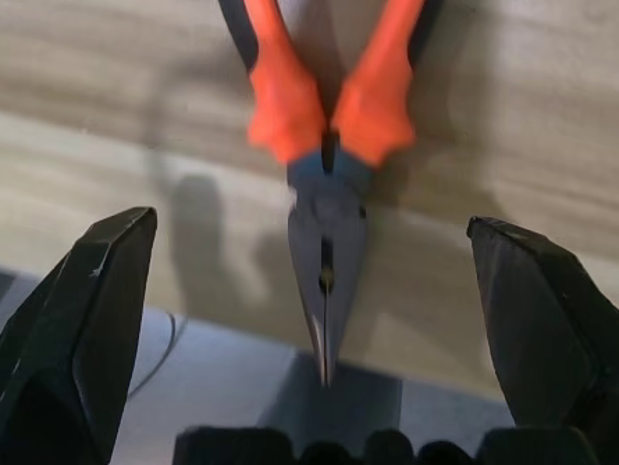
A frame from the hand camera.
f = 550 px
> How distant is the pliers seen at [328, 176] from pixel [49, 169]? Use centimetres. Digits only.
8.8
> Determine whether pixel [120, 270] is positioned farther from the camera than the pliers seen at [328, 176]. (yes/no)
No.
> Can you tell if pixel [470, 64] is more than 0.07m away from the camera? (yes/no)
Yes.
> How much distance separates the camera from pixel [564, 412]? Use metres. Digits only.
0.089
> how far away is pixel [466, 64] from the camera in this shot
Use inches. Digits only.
5.8
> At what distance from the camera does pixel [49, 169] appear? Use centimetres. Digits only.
16.5
